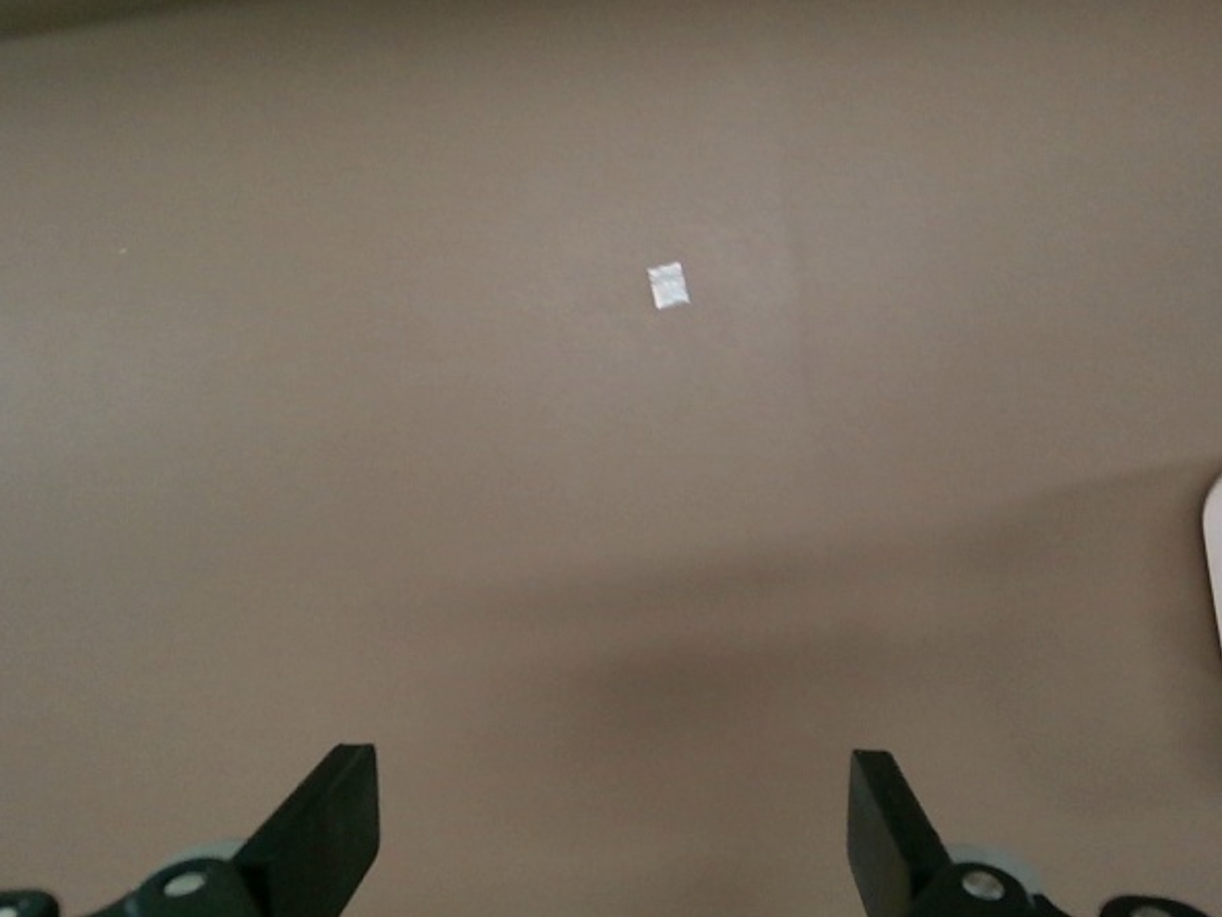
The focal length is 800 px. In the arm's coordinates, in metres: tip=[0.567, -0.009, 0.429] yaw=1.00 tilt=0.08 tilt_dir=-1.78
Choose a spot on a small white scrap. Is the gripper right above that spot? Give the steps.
Small white scrap: at (667, 286)
Spot straight below the gripper: (696, 487)
Offset right in the image ≈ -0.017 m
Offset up in the image ≈ 0.139 m
Image right, in the arm's axes = (cos(yaw), sin(yaw)) = (cos(1.00), sin(1.00)) = (0.540, 0.841)
Image up, in the arm's axes = (-sin(yaw), cos(yaw)) = (-0.841, 0.540)
Move = offset right × image right + offset up × image up = -0.017 × (0.540, 0.841) + 0.139 × (-0.841, 0.540) = (-0.126, 0.061) m
New position = tip + move = (0.567, -0.009) + (-0.126, 0.061) = (0.441, 0.052) m
Length of the move = √((-0.126)² + 0.061²) = 0.140 m
Lined up (within 0.02 m)? 0.140 ≥ 0.02, so no
